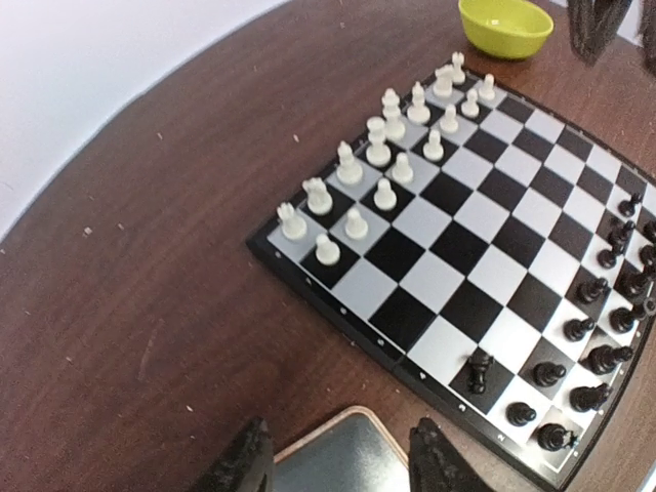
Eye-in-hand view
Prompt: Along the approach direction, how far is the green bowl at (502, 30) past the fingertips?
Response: 286 millimeters

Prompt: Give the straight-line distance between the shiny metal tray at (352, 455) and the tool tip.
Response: 124 millimeters

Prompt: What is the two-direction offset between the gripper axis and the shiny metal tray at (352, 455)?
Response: 8 millimeters right; 108 millimeters down

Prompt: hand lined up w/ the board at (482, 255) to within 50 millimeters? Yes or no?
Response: no

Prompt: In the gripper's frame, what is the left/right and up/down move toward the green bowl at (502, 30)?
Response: 167 millimeters right; 184 millimeters up

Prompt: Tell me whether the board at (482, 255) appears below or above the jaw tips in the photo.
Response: above

